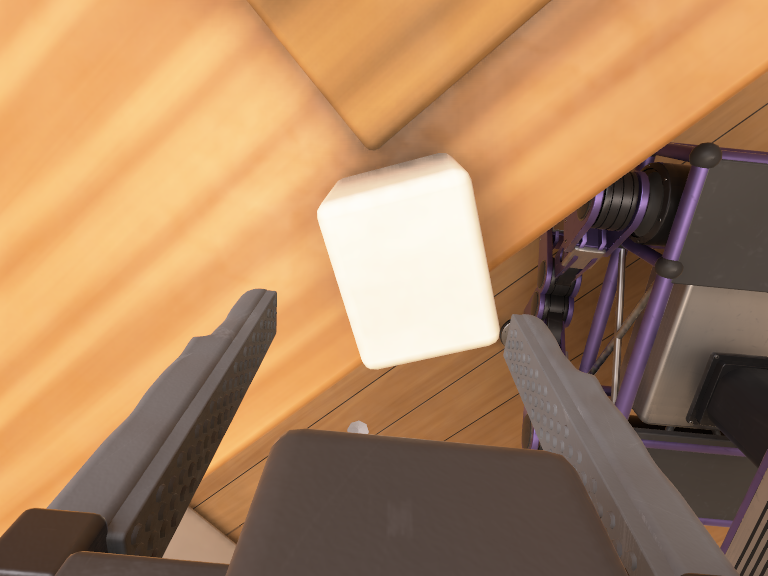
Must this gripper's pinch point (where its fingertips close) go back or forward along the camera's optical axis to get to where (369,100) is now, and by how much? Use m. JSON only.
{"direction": "forward", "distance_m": 0.101}

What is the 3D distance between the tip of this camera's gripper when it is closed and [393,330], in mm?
91

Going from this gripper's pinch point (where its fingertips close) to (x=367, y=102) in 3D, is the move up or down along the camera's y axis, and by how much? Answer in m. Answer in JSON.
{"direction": "up", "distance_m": 0.117}

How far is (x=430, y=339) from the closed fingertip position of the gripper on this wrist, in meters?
0.096

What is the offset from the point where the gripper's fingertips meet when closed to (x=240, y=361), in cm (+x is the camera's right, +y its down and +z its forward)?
(-4.1, 0.7, -4.2)

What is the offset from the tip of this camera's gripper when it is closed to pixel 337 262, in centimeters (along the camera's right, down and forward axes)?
(-2.7, -2.6, 7.8)

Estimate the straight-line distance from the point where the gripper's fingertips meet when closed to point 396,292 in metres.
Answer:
0.083

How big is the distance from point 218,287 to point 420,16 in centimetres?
22.2

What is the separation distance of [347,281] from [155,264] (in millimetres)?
174

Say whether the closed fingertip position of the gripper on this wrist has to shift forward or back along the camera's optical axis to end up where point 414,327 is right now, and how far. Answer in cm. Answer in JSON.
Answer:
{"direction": "forward", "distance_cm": 8.9}

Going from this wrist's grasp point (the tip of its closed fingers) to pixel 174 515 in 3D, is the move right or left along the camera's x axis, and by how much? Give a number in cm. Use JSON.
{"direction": "left", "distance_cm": 4.2}

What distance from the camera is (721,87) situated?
293 millimetres

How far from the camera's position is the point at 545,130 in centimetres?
30.5

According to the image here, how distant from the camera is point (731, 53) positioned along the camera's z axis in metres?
0.286

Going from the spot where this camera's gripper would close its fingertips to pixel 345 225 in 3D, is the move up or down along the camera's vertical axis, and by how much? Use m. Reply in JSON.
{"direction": "up", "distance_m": 0.044}

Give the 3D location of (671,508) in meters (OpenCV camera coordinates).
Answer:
(0.052, 0.040, 0.086)

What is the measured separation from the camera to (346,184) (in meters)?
0.278

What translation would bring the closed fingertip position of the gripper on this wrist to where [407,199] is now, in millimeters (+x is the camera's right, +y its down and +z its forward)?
(8, -56, 64)

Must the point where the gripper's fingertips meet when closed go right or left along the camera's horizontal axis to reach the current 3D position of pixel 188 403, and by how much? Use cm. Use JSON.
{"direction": "left", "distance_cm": 4.4}

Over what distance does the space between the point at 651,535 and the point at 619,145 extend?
0.283 meters
